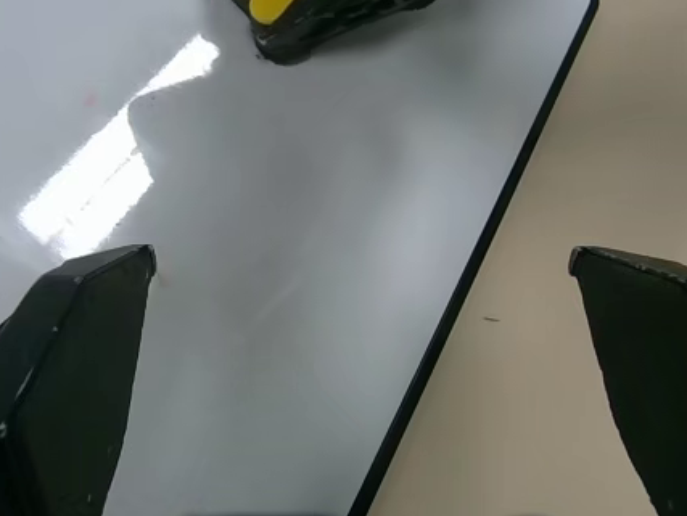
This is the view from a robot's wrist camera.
Query: Given the spot at <13, 164> and the spot at <411, 147>, return the one closer to the camera.
Result: spot at <13, 164>
Query: What's the distance between the spot at <13, 164> and the spot at <394, 335>, in centimeters?
Result: 10.4
Query: how far away is the spot at <285, 66> from the spot at <340, 296>
I need it in centimeters.
Result: 7.0
Query: What's the camera's distance to the spot at <285, 66>, in centimeters?
Result: 18.3
Query: Please tell me the depth of the spot at <394, 335> as seen from the camera. I need it in centimeters.
Result: 17.4
Query: Distance of the spot at <266, 10> from the lens, in centimeters?
Result: 16.3
